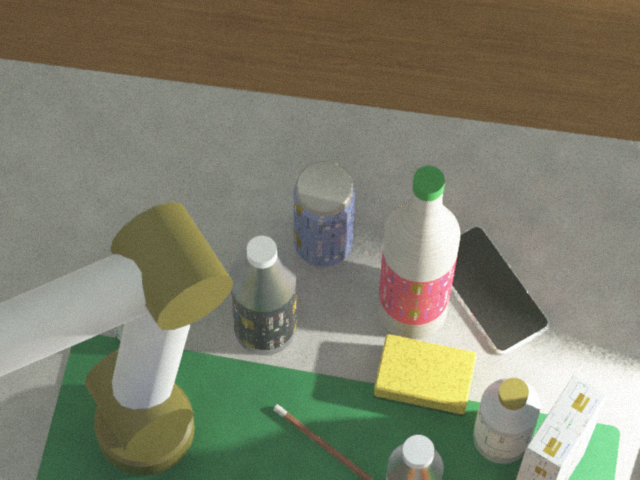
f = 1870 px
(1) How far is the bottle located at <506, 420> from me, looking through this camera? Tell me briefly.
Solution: 1.88 meters, roughly.
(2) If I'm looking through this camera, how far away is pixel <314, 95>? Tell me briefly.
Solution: 3.24 meters or so.
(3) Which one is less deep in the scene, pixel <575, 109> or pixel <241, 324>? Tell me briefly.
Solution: Looks like pixel <241, 324>.
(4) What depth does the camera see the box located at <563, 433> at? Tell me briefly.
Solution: Depth: 1.80 meters.
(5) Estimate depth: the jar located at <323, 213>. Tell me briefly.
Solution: Roughly 1.95 meters from the viewpoint.
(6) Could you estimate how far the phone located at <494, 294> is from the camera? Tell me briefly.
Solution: That's 2.05 meters.
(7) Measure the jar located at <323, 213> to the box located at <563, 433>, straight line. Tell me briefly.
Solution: Looks like 0.35 meters.
